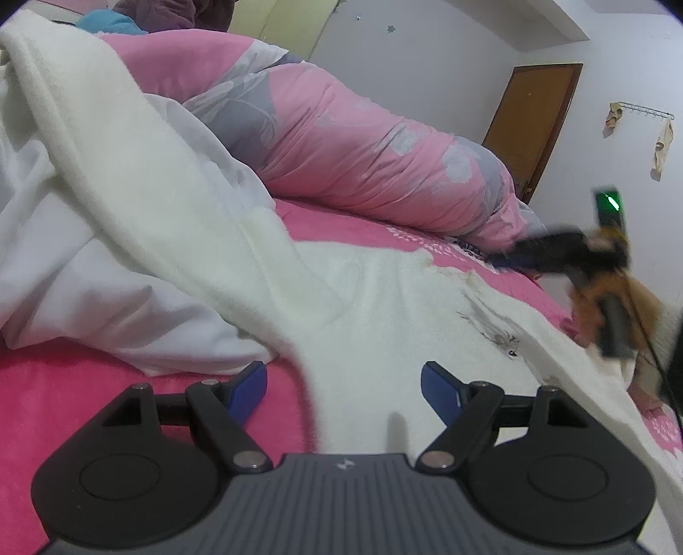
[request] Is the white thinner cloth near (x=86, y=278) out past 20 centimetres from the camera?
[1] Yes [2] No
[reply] [2]
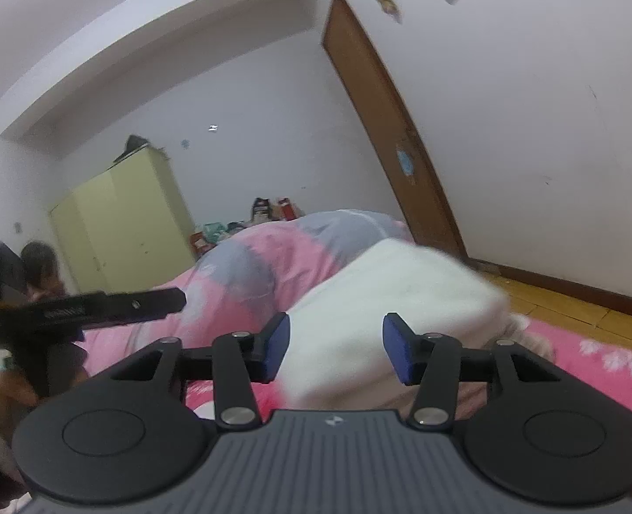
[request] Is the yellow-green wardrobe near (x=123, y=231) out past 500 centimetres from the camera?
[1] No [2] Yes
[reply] [1]
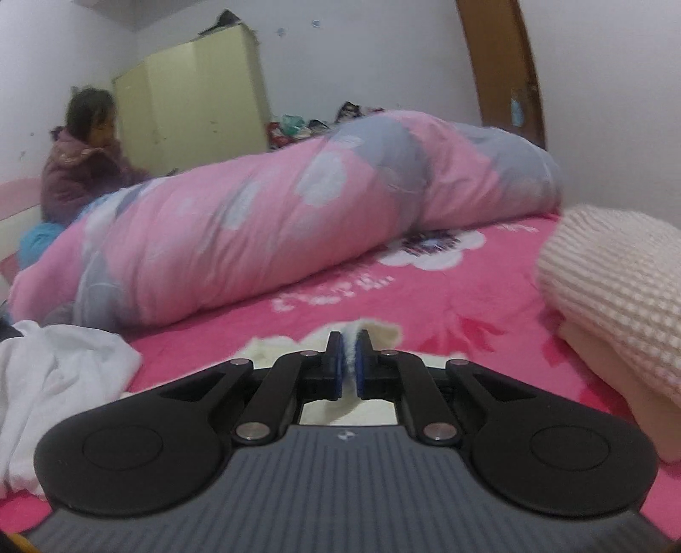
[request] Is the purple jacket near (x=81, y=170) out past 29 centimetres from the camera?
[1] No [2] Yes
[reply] [2]
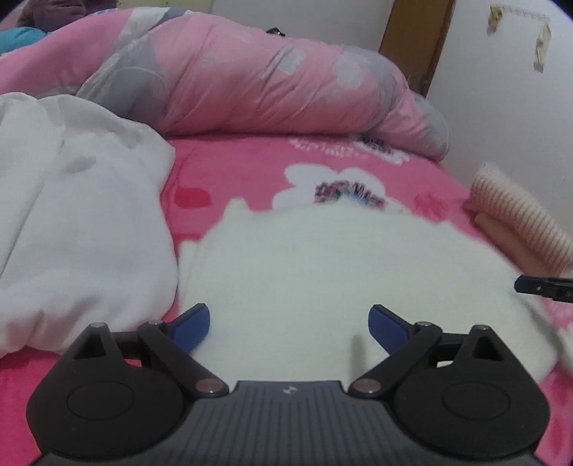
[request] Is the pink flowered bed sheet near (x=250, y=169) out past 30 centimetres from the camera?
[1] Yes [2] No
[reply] [1]
